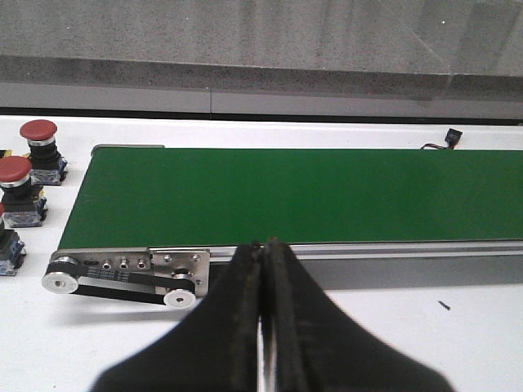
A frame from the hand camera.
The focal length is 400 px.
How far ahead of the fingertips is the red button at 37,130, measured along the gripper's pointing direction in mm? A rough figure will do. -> 359 millimeters
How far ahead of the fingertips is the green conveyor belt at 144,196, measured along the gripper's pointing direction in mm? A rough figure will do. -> 276 millimeters
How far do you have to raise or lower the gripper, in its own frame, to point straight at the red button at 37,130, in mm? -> down 38 millimeters
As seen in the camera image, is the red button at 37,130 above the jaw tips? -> yes
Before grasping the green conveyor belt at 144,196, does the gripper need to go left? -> yes
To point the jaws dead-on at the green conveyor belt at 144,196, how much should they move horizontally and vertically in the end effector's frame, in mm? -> left 114 millimeters, down 85 millimeters
